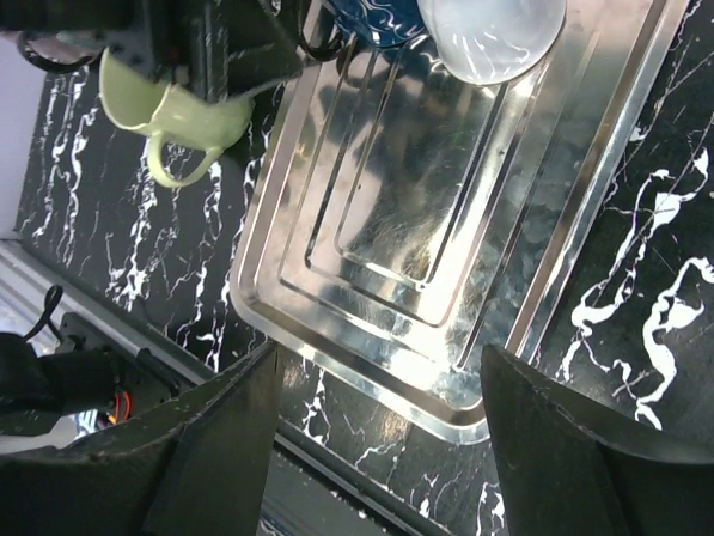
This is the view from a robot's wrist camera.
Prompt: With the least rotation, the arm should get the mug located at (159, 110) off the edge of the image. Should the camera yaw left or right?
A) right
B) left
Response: A)

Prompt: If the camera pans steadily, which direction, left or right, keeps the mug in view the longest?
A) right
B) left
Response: B)

